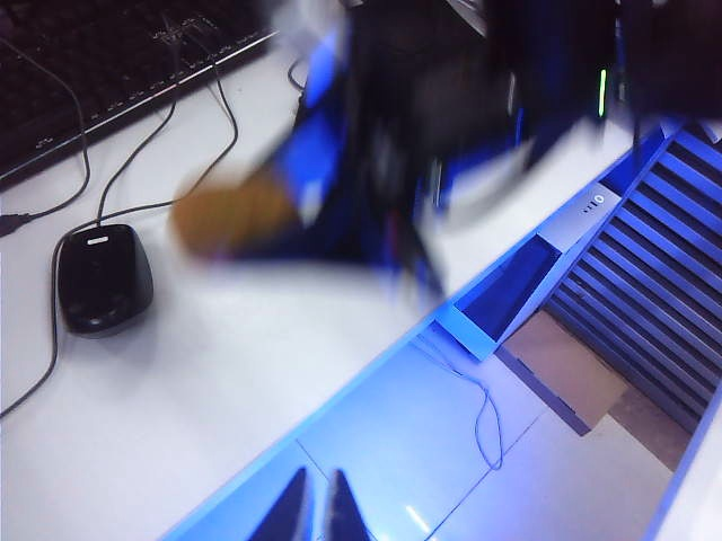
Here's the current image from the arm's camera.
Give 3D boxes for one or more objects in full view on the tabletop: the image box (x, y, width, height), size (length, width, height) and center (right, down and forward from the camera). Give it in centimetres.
- black computer mouse: [58, 224, 95, 112]; [9.9, 5.8, 4.5]; [-18.3, 1.1, 37.8] cm

